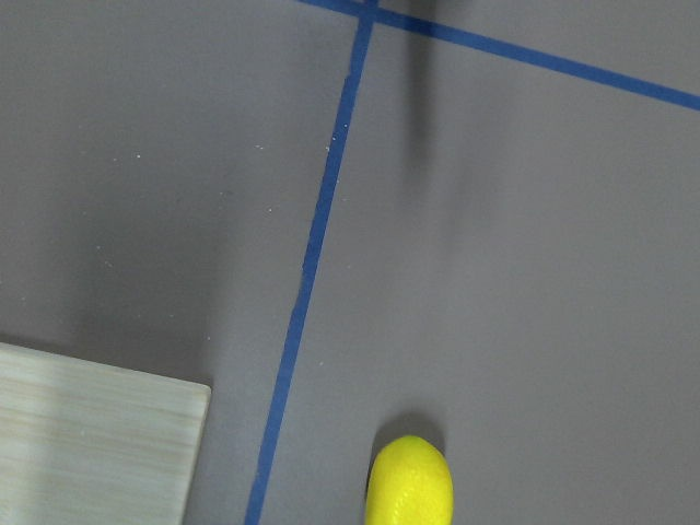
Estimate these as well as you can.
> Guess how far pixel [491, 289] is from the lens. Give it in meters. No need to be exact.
0.35 meters.
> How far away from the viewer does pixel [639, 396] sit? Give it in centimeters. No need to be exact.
36 centimeters.
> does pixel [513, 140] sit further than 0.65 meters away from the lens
No.
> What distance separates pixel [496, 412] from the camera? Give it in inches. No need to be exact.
14 inches.
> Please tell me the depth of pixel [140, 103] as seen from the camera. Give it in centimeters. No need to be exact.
33 centimeters.
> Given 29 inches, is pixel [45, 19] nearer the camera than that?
Yes.
